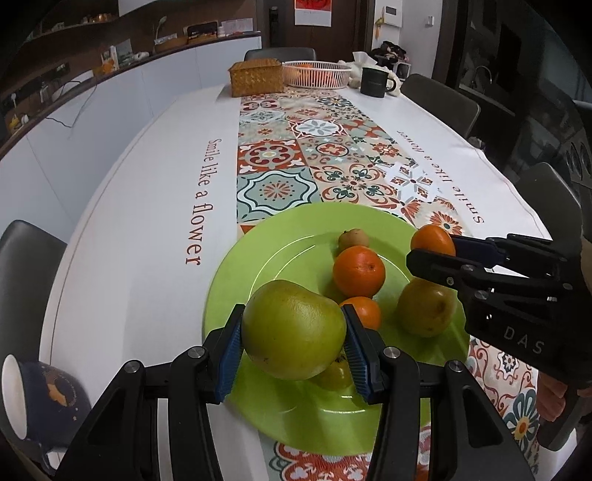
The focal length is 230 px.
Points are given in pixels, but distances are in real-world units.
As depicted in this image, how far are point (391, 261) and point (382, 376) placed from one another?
0.148 metres

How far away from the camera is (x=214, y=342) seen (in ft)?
0.276

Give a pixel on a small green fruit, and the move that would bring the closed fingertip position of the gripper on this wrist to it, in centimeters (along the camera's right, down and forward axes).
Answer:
(335, 376), offset (2.6, 4.2, -0.6)

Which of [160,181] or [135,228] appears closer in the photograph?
[135,228]

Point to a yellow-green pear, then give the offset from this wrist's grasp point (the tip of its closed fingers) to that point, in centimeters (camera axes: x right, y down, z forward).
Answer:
(426, 307), offset (8.8, 0.2, -0.1)

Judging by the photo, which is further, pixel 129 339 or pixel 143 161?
pixel 143 161

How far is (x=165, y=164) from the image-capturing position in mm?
324

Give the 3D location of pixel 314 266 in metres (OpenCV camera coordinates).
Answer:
(0.019, 0.013, 0.197)

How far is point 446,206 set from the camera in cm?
25.9

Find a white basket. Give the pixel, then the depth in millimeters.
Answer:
(315, 74), 539 millimeters

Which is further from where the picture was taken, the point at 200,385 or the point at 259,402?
the point at 259,402

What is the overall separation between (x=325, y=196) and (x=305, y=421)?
0.750ft

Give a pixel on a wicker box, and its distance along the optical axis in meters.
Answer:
(255,78), 0.505 meters

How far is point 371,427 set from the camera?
110mm

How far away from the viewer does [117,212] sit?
0.259m

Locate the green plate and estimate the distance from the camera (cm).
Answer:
[259,259], 19.0 cm

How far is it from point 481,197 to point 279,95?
564 millimetres

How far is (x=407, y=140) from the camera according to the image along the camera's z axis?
374 millimetres

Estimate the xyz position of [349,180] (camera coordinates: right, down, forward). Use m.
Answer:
(0.073, -0.093, 0.282)

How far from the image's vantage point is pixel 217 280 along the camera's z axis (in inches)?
6.74

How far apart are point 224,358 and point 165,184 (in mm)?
301

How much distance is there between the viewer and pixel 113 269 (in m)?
0.201

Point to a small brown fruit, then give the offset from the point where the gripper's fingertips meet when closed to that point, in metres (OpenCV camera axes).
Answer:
(353, 239), offset (0.051, -0.045, 0.055)
